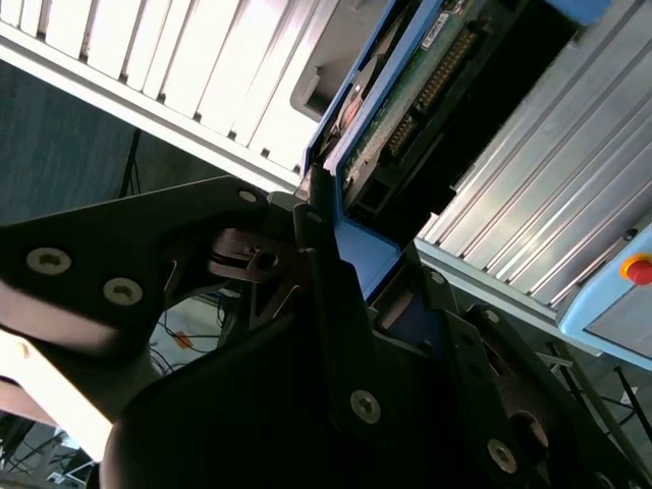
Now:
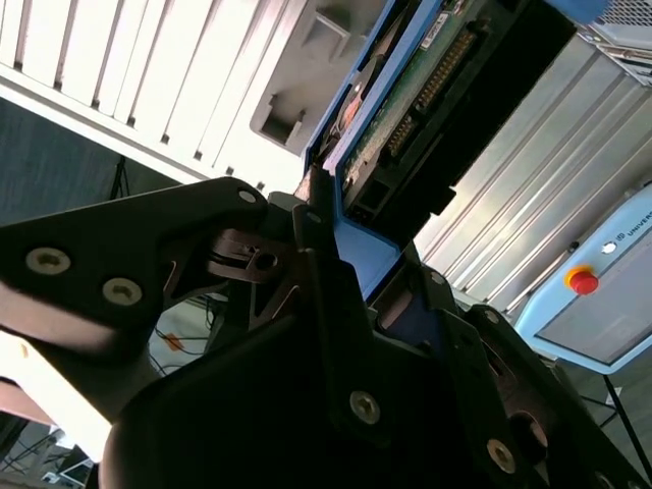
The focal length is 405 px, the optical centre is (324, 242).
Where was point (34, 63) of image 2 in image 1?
[58, 33]
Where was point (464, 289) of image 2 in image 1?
[507, 281]
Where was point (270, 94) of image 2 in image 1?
[314, 66]
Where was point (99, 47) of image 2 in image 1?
[129, 14]
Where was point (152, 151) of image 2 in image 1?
[182, 129]
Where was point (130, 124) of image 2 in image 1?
[160, 100]
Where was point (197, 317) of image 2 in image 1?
[207, 314]
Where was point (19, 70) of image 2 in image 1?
[42, 40]
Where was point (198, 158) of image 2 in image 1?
[231, 138]
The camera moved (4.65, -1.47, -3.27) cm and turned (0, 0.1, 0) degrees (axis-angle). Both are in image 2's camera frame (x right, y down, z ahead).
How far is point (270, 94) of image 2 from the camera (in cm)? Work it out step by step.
Same point in image 1: (314, 66)
Lens distortion: small
Corrected for the turn = (314, 66) rotated by (0, -0.1, 0) degrees = (313, 66)
Shift in x = 313 − 270 = 43 px
Pixels from centre = 313 − 324 = -11 px
Depth = (focal length × move right − pixels from centre × move ahead) ÷ shift = (405 × 4.65 − (-11) × (-3.27)) ÷ 43 = (1883.25 − 35.97) ÷ 43 = 1847.28 ÷ 43 = 43.0 cm
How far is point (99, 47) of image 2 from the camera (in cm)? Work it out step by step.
Same point in image 1: (129, 14)
Lens distortion: small
Corrected for the turn = (129, 14) rotated by (0, -0.1, 0) degrees = (128, 14)
Shift in y = 14 − 47 = -33 px
Pixels from centre = 14 − 242 = -228 px
Depth = (focal length × move down − pixels from centre × move ahead) ÷ shift = (405 × (-1.47) − (-228) × (-3.27)) ÷ (-33) = (-595.35 − 745.56) ÷ (-33) = -1340.91 ÷ (-33) = 40.6 cm
